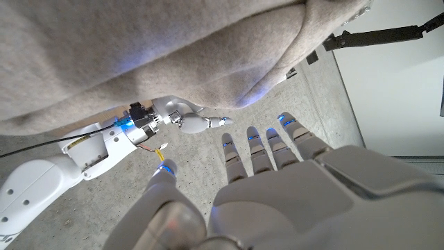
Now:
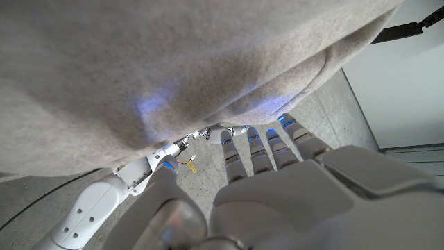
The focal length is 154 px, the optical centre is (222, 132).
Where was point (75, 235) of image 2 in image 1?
[5, 219]
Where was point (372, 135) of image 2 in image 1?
[363, 143]
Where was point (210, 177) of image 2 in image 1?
[194, 169]
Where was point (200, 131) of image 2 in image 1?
[172, 117]
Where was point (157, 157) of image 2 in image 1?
[116, 139]
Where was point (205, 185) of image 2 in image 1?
[188, 177]
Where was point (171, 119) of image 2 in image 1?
[59, 63]
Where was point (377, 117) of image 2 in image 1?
[369, 124]
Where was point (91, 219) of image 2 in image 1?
[26, 201]
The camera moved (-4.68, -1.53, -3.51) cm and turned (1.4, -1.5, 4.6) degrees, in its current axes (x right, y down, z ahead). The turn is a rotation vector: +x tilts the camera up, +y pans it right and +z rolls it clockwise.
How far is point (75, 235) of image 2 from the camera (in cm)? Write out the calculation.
Same point in image 1: (5, 219)
Lens distortion: small, but non-square pixels can throw off triangulation
Estimated depth ≈ 26.2 cm
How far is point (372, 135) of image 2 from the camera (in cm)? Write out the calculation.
Same point in image 1: (363, 143)
Lens distortion: small
With the camera's turn undone = (363, 143) rotated by (-1.4, 1.5, -4.6) degrees = (371, 135)
Shift in x = 371 - 372 = -1 px, too small to triangulate
Estimated depth ≈ 190.9 cm
